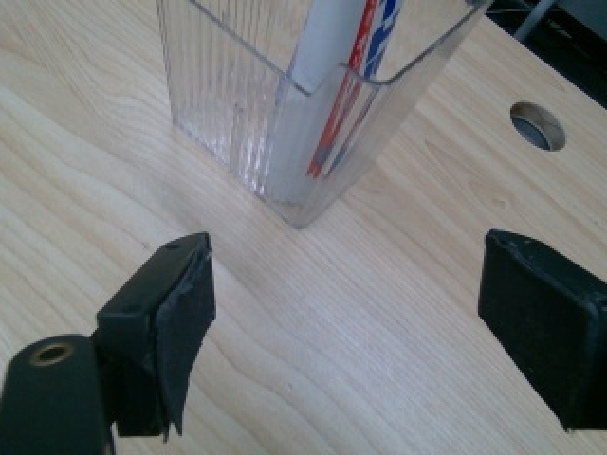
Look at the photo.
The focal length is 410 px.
### For my depth test, please say which of pixel (520, 19) and pixel (467, 101) is the farther object.
Pixel (520, 19)

### Judging from the image, how far is pixel (308, 357) from the tabletop at (537, 124)?
10.9 in

### Note to self: check how much farther pixel (520, 109) is from the camera than pixel (359, 319).
4.9 in

### What's the range from the camera to the tabletop at (537, 124)?
13.0 in

### Looking at this photo, what's the depth of pixel (308, 357)?
7.4 in

### How far off is pixel (520, 19) from pixel (520, 109)?
64.6 in

### Depth reading at pixel (255, 258)?
8.0 in

